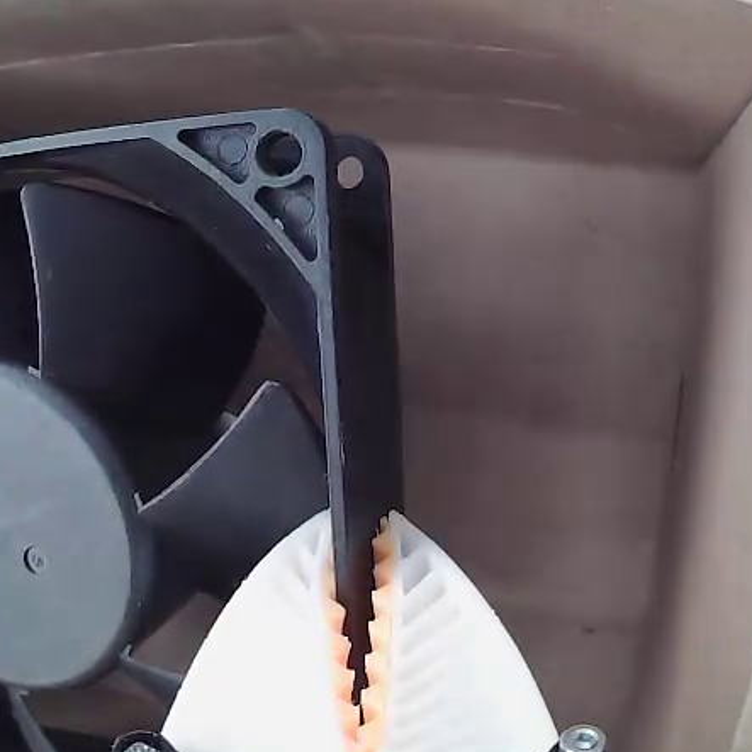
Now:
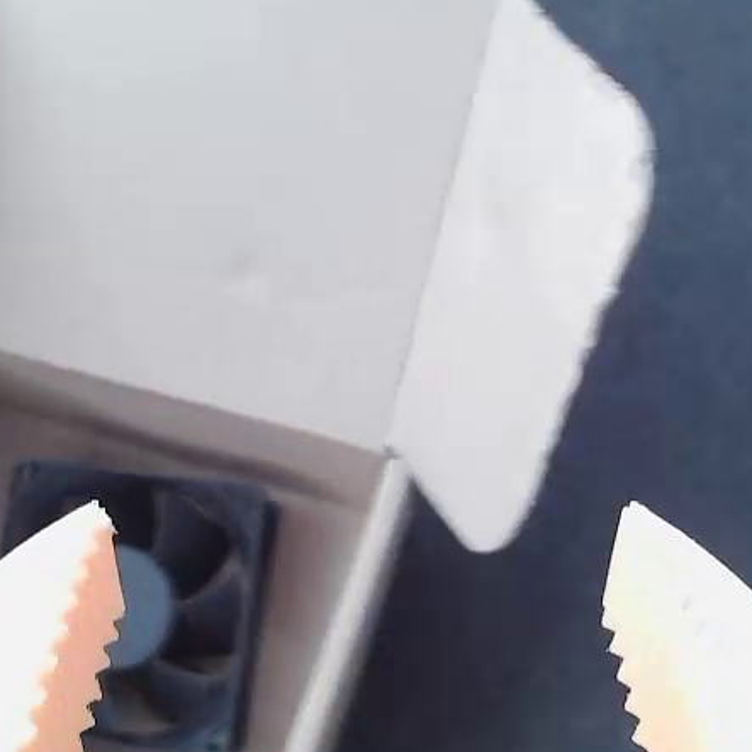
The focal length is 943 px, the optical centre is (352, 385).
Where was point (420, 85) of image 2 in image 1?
out of view
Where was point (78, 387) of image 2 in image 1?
[32, 46]
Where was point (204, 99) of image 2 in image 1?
out of view
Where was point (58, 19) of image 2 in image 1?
out of view
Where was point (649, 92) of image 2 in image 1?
out of view
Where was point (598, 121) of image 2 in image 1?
out of view
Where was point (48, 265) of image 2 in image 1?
out of view
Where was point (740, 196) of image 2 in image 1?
out of view
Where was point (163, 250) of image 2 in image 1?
out of view
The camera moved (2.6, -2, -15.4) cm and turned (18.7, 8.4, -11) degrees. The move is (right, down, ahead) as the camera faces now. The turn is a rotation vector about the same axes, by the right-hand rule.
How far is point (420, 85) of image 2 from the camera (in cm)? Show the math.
In image 1: out of view, so can't triangulate
Estimated depth ≈ 21.9 cm
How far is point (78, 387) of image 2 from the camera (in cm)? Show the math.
In image 1: (32, 46)
Lens distortion: too large to triangulate
Estimated depth ≈ 27.9 cm
